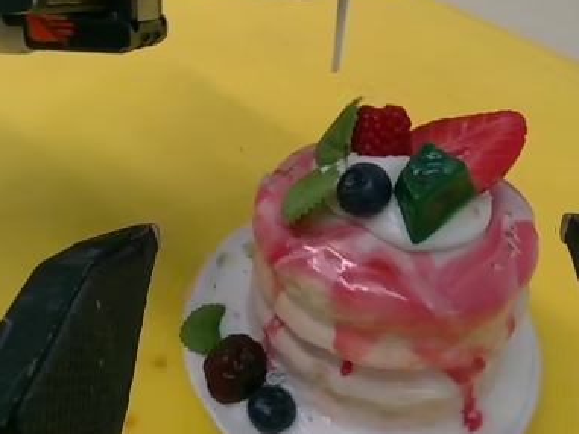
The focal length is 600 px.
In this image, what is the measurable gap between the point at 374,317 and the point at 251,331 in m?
0.057

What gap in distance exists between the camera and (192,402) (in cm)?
19.9

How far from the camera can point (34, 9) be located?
0.465 ft

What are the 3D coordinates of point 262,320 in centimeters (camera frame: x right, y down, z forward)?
(-0.8, 3.2, 18.7)

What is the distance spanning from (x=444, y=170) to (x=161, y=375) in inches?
4.72

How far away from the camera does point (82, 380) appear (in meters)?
0.073

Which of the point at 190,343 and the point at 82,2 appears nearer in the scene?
the point at 82,2

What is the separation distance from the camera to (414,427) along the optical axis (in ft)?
0.572

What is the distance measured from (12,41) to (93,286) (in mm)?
107

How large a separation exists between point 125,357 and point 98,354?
0.012 meters

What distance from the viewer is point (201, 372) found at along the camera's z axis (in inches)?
7.58

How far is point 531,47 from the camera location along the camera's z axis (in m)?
0.404

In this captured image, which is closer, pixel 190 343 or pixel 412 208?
pixel 412 208

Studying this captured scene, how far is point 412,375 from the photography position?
0.544 ft

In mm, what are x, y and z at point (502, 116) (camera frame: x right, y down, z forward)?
(64, -30, 173)

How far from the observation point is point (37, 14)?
0.146 m

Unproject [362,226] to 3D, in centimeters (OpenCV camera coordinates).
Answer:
(2.0, 0.2, 15.7)

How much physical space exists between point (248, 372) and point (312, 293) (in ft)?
0.134

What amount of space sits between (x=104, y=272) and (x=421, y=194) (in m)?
0.091

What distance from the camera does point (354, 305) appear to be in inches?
6.05
